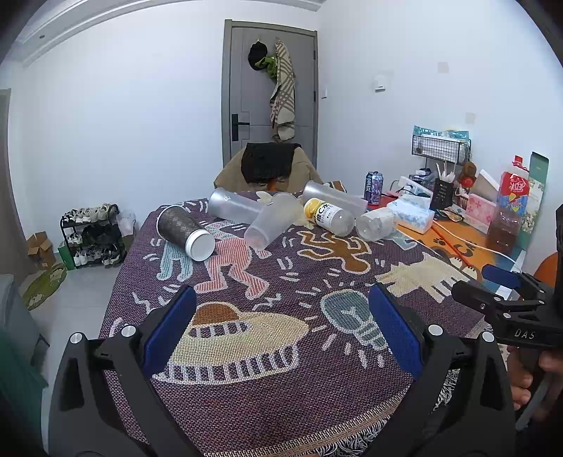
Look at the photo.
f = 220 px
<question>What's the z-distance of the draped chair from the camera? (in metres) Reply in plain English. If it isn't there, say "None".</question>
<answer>Roughly 1.15 m from the viewpoint.</answer>
